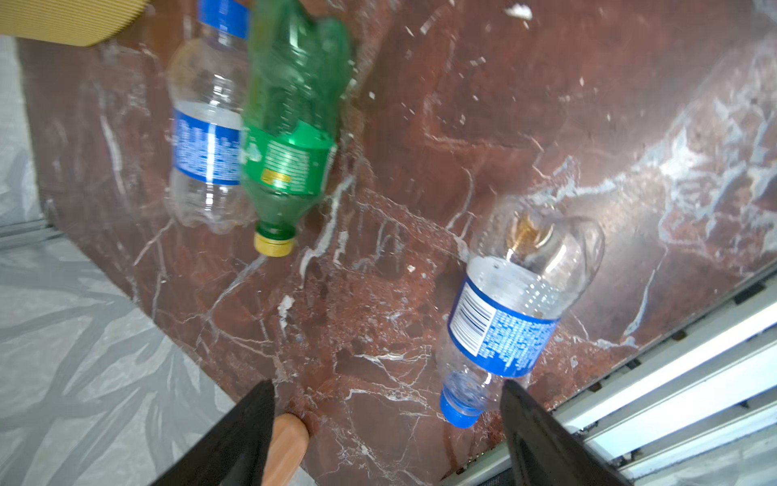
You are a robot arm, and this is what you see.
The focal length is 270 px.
Would lining up on the green bottle mean heading right? Answer yes or no. Answer: no
How far away does the green bottle sit from the point where this was shot in inches? Just the number. Answer: 6.4
